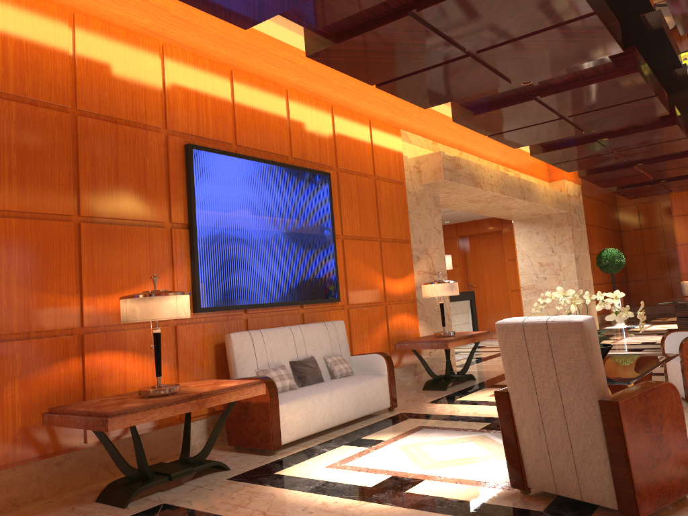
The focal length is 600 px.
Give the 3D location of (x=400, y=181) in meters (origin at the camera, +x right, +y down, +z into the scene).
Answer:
(0.77, -0.72, 8.12)

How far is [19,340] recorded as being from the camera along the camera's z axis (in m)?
3.87

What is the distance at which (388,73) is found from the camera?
5.77m

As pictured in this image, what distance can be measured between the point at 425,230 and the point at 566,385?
5.74 meters

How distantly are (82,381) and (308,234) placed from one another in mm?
2756

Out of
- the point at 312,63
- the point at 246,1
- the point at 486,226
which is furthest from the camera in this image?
the point at 486,226

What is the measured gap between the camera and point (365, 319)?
7.00 meters

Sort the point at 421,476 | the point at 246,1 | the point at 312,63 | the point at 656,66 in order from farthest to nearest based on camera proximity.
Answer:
the point at 656,66 → the point at 312,63 → the point at 246,1 → the point at 421,476

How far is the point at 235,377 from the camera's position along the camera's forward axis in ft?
16.2

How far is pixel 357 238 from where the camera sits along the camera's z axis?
713cm

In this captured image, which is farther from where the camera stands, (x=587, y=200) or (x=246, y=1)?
(x=587, y=200)

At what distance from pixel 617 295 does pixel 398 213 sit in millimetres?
3921

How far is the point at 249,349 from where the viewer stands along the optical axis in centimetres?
508

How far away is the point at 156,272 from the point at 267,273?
1225mm

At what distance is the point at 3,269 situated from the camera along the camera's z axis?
3825mm

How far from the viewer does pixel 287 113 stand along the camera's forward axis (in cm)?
638

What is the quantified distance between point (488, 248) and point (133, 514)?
1390 centimetres

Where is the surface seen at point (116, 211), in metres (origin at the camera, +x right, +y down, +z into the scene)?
(-1.73, -0.17, 4.54)

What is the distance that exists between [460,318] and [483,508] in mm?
9771

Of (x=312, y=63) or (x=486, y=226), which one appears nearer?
(x=312, y=63)

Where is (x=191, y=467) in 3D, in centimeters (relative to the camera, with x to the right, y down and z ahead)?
(-102, 156, 396)

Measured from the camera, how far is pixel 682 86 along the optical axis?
9681 mm

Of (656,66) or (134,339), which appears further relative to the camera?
(656,66)
